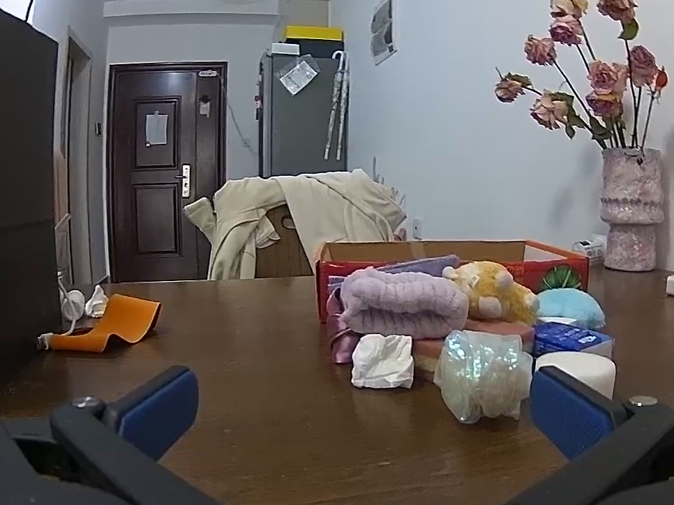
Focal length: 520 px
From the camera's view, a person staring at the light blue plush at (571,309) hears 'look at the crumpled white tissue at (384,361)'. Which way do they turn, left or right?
left
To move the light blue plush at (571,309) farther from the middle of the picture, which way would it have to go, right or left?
right
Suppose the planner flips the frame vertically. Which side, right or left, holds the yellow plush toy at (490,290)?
right
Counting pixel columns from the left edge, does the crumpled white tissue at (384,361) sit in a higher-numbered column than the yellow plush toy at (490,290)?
no
